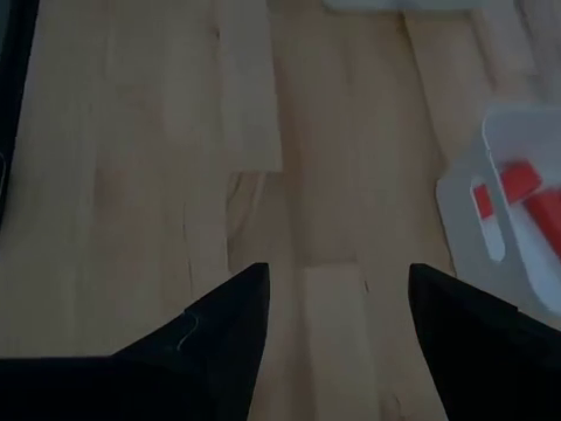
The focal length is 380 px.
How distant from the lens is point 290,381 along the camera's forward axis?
24.4 cm

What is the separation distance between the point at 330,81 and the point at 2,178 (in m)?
0.257

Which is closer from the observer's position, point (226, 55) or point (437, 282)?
point (437, 282)

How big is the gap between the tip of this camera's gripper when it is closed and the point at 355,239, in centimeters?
17.9

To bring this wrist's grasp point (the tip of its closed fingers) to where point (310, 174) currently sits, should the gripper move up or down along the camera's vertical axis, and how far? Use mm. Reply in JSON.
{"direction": "up", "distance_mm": 47}

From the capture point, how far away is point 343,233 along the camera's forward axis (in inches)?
11.16

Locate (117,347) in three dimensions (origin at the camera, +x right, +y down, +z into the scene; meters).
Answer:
(-0.102, 0.086, 0.243)

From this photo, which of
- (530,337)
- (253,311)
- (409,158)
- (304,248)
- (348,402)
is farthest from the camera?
(409,158)

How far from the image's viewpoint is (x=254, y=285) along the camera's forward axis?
0.285 ft

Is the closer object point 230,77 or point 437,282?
point 437,282

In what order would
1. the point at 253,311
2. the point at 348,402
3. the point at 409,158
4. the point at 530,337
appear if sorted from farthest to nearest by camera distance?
the point at 409,158 → the point at 348,402 → the point at 253,311 → the point at 530,337

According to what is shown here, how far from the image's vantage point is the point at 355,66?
0.343m

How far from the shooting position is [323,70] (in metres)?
0.337

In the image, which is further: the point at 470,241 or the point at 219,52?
the point at 219,52

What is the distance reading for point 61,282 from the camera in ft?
0.834

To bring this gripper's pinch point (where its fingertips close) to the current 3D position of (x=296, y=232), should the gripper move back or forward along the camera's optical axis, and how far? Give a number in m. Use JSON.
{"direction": "forward", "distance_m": 0.173}

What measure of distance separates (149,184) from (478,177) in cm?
23.2

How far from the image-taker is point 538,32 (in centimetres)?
38.6

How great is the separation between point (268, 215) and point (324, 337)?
0.095 m

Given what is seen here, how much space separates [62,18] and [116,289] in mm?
240

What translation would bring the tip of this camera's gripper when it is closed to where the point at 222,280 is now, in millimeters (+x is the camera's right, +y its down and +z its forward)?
(-57, 29, 155)

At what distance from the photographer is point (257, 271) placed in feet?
0.315

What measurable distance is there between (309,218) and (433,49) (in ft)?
0.723

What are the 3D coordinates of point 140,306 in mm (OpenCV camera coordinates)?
(-91, 63, 253)

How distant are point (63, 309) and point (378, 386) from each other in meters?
0.210

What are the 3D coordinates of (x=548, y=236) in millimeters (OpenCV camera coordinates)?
(219, 21, 292)

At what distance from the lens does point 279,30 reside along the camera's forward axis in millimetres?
349
